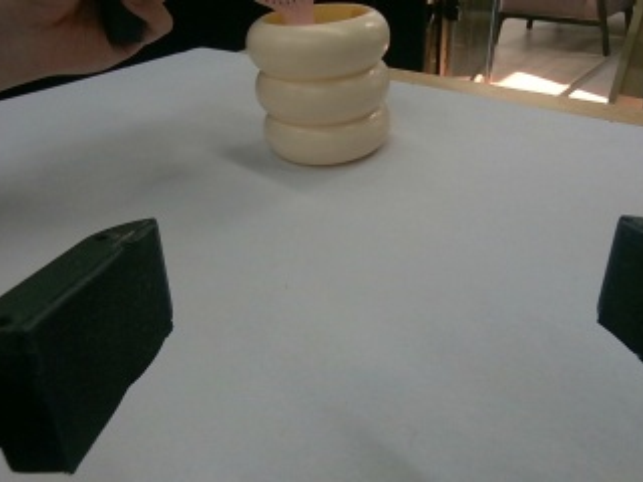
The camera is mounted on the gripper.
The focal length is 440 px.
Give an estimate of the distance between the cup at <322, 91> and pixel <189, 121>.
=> Approx. 19.8 cm.
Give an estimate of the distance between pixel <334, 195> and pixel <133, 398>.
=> Approx. 17.4 cm.
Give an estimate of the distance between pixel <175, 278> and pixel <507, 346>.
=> Approx. 17.6 cm.
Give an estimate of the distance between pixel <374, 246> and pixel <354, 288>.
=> Approx. 3.7 cm.
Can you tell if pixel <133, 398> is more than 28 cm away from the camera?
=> No.
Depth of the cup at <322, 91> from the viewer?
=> Approx. 30.0 cm.
